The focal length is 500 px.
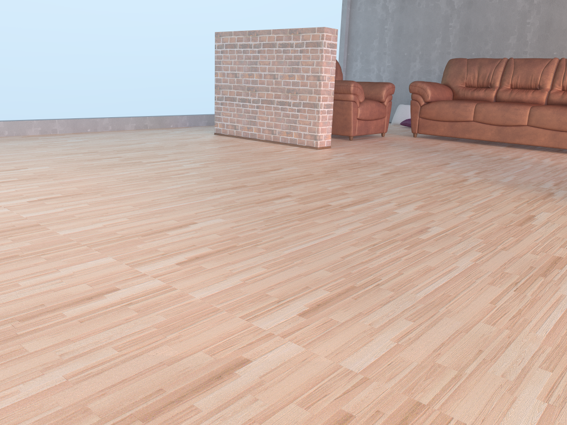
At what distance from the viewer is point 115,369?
1.04 meters

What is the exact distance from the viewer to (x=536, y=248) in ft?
6.37

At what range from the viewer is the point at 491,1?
676 centimetres

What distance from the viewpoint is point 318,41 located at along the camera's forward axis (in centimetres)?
434

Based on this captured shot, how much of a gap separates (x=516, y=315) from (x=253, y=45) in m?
4.09

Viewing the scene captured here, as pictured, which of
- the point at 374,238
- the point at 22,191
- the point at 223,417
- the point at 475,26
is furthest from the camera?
the point at 475,26

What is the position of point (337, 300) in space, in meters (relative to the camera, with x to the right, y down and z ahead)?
(0.15, 0.25, 1.41)

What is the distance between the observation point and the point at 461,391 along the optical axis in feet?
3.32

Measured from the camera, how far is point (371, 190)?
9.44 ft

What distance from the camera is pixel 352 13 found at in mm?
8156

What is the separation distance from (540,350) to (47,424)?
107 centimetres

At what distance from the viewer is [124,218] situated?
6.96 feet

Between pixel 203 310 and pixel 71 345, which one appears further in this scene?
pixel 203 310

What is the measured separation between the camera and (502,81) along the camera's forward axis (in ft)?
19.2

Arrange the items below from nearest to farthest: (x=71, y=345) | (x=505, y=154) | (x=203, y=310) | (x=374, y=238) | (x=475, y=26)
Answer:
(x=71, y=345) < (x=203, y=310) < (x=374, y=238) < (x=505, y=154) < (x=475, y=26)

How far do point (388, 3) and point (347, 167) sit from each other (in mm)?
5146

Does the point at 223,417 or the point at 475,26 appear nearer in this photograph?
the point at 223,417

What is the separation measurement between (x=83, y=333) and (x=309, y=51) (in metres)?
3.74

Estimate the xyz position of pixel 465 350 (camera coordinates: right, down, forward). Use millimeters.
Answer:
(428, 324, 1169)

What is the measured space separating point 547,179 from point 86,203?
3.02 meters

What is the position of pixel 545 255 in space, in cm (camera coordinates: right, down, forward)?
(98, 16, 186)

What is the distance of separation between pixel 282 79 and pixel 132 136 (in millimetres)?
1605

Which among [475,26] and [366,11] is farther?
[366,11]
